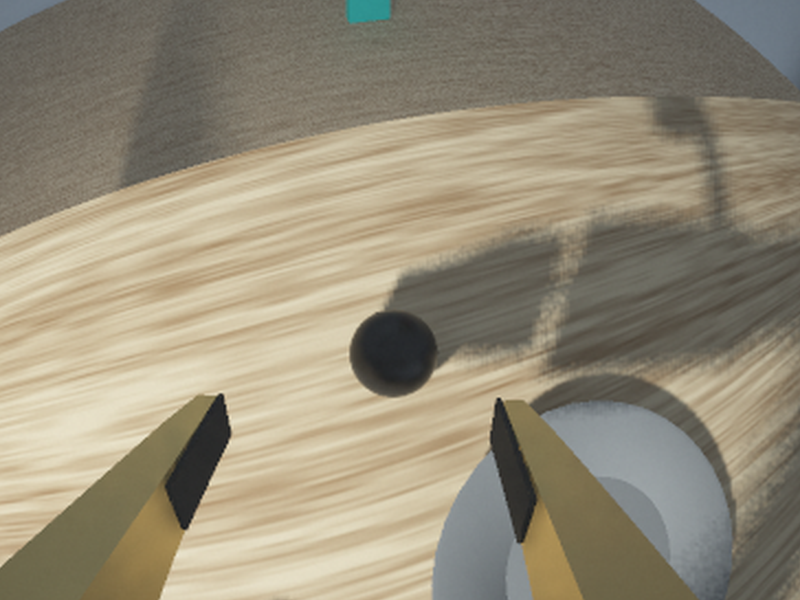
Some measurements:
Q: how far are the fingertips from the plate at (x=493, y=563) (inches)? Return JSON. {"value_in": 3.9}
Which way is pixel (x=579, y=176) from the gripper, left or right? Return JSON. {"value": "right"}
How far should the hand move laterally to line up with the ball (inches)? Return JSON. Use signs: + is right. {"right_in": 0.5}
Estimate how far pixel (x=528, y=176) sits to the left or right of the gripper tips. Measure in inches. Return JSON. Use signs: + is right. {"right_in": 4.1}
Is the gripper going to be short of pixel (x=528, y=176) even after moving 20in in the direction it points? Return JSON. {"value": false}
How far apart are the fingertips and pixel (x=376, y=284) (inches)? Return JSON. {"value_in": 4.5}
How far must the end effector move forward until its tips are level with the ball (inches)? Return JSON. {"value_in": 1.9}
